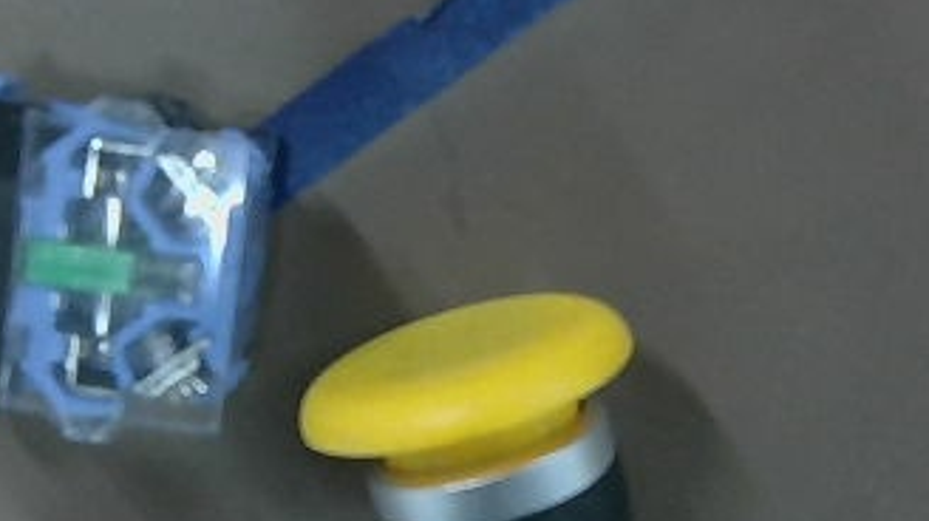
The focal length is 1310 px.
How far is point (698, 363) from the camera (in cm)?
17.3
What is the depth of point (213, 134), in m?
0.143
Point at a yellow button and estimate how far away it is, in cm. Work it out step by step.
Location: (474, 386)
Opposite edges: (301, 431), (634, 348)
Size in pixels = √((634 - 301)² + (431 - 348)²) = 343 px
Physical size ≈ 3.8 cm
Depth = focal length × physical size / size in pixels = 1310 × 3.8 / 343 = 14.5 cm
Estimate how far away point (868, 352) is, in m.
0.173
